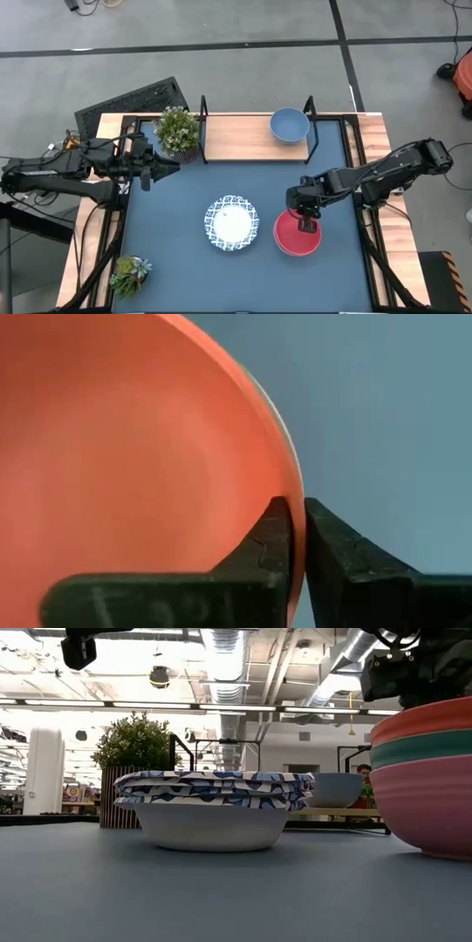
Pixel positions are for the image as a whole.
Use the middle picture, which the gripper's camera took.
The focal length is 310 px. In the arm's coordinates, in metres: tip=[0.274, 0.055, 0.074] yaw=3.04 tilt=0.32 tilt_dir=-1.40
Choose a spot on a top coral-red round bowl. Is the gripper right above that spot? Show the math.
Top coral-red round bowl: at (103, 448)
Going straight down, the gripper lands at: (292, 485)
Offset right in the image ≈ -0.076 m
Offset up in the image ≈ 0.021 m
Image right, in the arm's axes = (cos(yaw), sin(yaw)) = (cos(3.04), sin(3.04)) = (-0.995, 0.101)
Image up, in the arm's axes = (-sin(yaw), cos(yaw)) = (-0.101, -0.995)
Move = offset right × image right + offset up × image up = -0.076 × (-0.995, 0.101) + 0.021 × (-0.101, -0.995) = (0.073, -0.029) m
Target = tip + move = (0.274, 0.055) + (0.073, -0.029) = (0.347, 0.026) m
Length of the move = √(0.073² + (-0.029)²) = 0.079 m
Lined up (within 0.02 m)? 0.079 ≥ 0.02, so no
